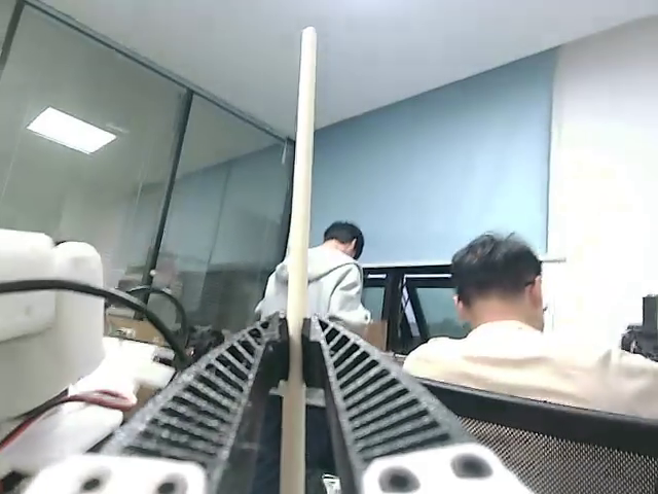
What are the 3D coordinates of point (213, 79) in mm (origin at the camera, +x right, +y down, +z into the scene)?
(-817, -1192, 3476)

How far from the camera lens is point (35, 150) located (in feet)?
9.288

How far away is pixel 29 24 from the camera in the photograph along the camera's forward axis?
2811 millimetres

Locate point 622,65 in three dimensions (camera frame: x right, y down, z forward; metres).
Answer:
(1.468, -0.859, 2.294)

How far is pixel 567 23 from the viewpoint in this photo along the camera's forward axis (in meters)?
2.452

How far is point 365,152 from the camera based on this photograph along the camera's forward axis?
11.593ft

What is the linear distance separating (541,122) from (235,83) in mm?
2132

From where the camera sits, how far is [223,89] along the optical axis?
11.781 ft

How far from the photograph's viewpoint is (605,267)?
212.6 centimetres

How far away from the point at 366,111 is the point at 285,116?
2.266 ft

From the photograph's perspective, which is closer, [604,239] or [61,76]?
[604,239]

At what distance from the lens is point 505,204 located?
2.607 meters

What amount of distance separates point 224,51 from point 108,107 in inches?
34.00

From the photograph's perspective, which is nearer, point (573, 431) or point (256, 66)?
point (573, 431)

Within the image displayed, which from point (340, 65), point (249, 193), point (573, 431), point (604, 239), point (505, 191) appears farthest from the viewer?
point (249, 193)

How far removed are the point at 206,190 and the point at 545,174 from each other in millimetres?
2398

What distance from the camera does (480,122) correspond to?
2856mm

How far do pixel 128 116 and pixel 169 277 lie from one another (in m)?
1.156

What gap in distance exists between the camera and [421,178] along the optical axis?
3.088 meters

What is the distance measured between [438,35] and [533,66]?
571 millimetres

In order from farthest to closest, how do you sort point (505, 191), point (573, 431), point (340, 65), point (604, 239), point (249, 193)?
point (249, 193) → point (340, 65) → point (505, 191) → point (604, 239) → point (573, 431)

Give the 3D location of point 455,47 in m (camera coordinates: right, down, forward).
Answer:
(0.783, -1.137, 2.772)

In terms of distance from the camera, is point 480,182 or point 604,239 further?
point 480,182
